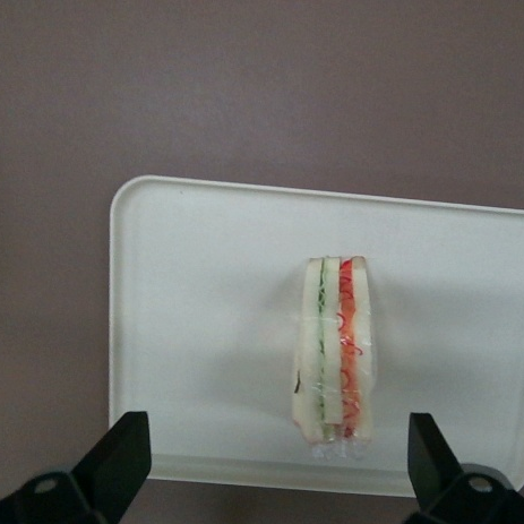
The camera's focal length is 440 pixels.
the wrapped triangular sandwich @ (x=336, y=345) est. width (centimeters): 5.6
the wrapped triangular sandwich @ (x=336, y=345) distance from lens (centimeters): 31.5
